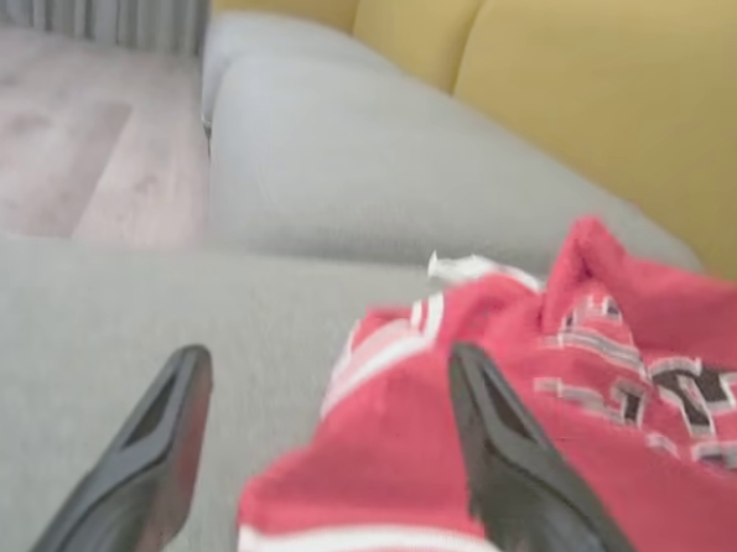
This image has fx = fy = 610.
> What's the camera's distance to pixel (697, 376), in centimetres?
30.8
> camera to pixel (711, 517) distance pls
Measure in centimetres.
21.4
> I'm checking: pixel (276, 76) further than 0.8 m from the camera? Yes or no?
Yes.
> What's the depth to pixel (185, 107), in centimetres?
222.4
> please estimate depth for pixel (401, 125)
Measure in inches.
35.1
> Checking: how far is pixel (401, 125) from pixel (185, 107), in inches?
61.7
